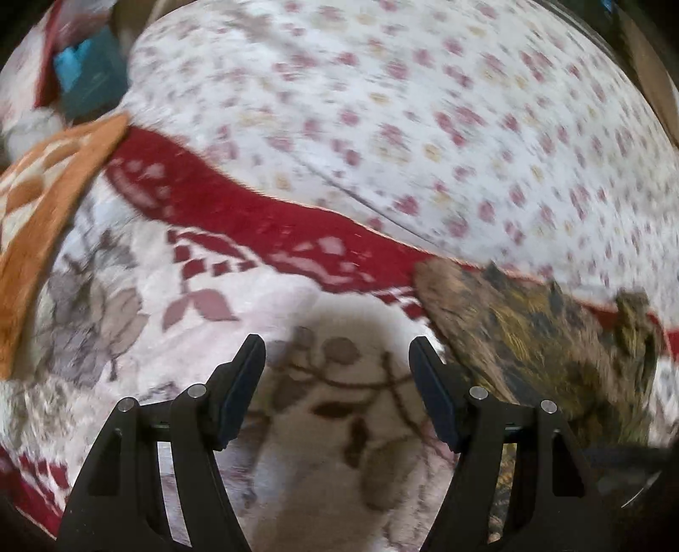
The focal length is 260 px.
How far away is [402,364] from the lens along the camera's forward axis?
0.19m

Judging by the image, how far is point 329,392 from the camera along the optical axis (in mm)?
169

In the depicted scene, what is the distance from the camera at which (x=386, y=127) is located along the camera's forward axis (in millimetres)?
295

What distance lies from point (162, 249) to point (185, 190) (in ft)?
0.27

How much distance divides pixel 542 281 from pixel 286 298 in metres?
0.38

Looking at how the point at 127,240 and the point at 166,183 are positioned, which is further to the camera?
the point at 166,183

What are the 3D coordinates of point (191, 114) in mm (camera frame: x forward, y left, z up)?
(309, 230, 261)

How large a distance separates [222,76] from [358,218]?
1.044ft

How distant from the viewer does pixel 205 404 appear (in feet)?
0.23

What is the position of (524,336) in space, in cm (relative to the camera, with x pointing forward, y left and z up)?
(22.8, -20.7, -6.4)

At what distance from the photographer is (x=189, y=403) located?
0.07 m

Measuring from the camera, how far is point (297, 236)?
0.29 meters

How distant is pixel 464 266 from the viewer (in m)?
0.33

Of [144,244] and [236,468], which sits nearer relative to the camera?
[236,468]

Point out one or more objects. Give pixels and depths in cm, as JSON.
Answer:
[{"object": "fleecy blanket", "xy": [178, 297], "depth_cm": 21.9}, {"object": "small brown-and-yellow patterned garment", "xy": [538, 339], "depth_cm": 22.7}, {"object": "floral sheet", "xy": [425, 106], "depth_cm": 28.2}]

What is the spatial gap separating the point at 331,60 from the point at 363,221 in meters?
0.25

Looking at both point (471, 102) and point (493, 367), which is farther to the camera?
point (471, 102)

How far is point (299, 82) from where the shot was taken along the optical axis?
0.29 m
